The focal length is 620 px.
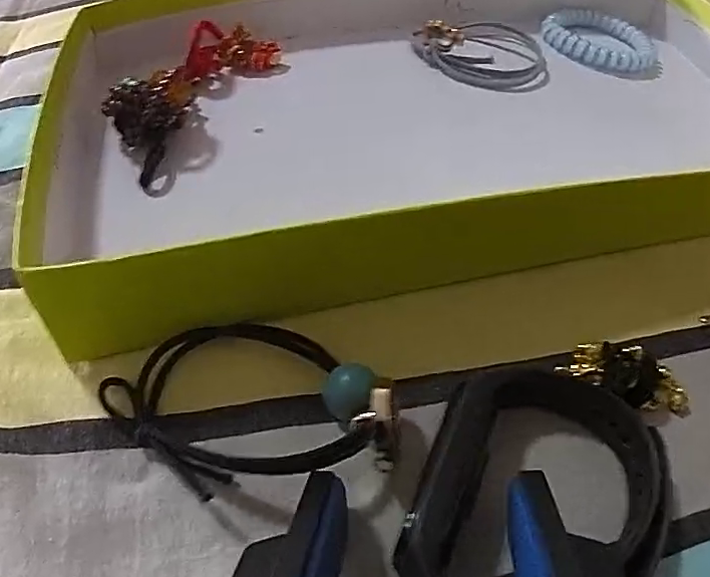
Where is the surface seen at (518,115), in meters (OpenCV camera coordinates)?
(0.059, -0.064, 0.214)

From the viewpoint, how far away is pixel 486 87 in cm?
22.5

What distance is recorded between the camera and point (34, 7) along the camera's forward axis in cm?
29.3

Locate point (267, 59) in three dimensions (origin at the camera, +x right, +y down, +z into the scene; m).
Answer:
(-0.036, -0.089, 0.227)

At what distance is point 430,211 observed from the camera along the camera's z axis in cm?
13.7

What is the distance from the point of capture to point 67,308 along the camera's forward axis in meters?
0.13

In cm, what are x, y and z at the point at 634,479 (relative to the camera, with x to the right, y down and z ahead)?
(6.3, 4.3, 12.5)

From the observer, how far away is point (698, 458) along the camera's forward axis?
0.432ft

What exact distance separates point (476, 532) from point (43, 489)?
0.10 meters

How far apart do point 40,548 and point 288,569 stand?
0.07 metres

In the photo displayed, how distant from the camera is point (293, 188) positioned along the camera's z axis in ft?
0.61

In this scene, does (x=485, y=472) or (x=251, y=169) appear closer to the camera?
(x=485, y=472)

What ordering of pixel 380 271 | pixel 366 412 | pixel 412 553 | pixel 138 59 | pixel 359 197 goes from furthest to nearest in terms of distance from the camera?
pixel 138 59 > pixel 359 197 > pixel 380 271 > pixel 366 412 > pixel 412 553

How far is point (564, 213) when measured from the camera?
0.15m

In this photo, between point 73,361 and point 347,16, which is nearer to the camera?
point 73,361

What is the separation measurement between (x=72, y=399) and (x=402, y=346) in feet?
0.28

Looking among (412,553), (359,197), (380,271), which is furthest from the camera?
(359,197)

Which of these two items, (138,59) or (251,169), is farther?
(138,59)

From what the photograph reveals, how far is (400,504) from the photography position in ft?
0.42

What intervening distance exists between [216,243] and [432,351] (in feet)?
0.20

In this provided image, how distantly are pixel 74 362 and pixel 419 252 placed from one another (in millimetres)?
92

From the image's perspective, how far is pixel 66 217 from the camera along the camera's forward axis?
0.547 feet

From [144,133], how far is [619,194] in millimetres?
146
